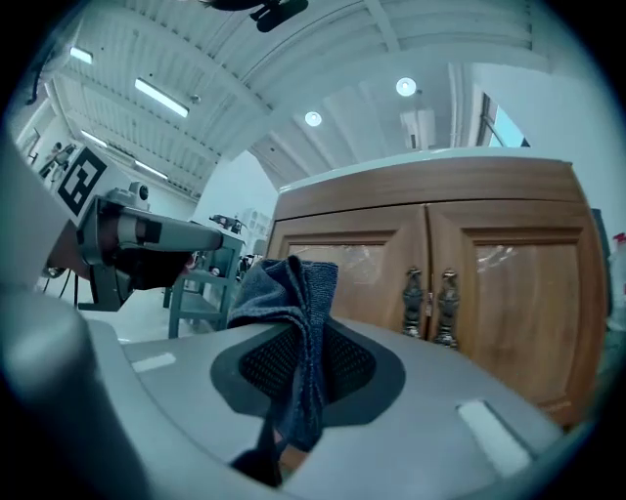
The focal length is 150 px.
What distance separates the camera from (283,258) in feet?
0.907

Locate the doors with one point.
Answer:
(489,284)

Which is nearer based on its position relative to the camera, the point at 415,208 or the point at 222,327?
the point at 415,208

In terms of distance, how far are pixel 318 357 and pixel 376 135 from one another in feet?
22.454

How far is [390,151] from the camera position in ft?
17.338

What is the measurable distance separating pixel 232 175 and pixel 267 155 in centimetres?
432.3

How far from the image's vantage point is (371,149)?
5.548 meters

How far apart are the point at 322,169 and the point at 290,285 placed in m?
8.479

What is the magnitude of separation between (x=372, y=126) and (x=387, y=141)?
90.4 centimetres

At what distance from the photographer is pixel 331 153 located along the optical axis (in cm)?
638.5

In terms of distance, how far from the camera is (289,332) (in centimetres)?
7.9

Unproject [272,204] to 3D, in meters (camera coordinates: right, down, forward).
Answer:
(-1.410, -1.326, 4.809)

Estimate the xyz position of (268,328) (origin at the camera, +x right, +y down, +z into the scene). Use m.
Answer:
(-0.027, 0.050, 0.077)

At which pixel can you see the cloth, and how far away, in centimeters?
(316, 303), 9.0 centimeters

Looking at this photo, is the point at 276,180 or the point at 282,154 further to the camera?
the point at 276,180

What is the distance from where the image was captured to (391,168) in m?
0.196

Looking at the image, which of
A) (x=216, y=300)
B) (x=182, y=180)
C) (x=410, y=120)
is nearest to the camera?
(x=216, y=300)

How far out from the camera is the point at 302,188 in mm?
297

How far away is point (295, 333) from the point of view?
0.275 ft
